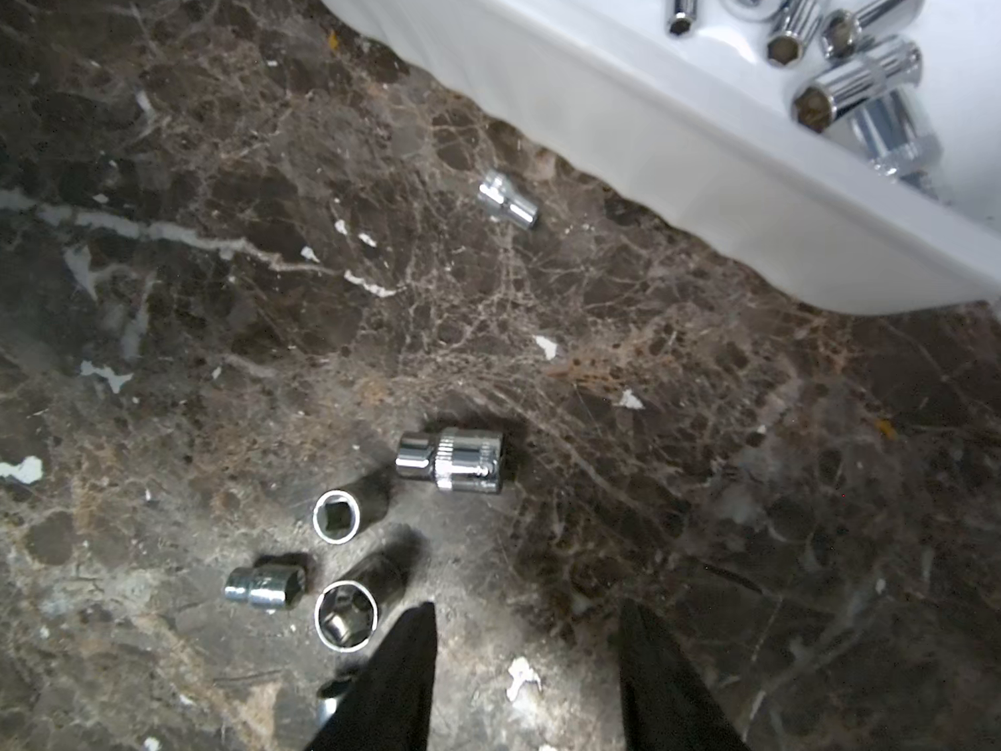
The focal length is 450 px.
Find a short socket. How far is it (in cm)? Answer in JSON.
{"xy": [269, 586], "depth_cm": 12.6}
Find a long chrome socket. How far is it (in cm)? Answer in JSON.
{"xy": [893, 5], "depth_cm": 12.3}
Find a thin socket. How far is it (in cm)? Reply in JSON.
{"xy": [455, 459], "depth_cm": 12.4}
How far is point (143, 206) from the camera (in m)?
0.149
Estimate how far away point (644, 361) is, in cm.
13.2
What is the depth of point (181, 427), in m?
0.141
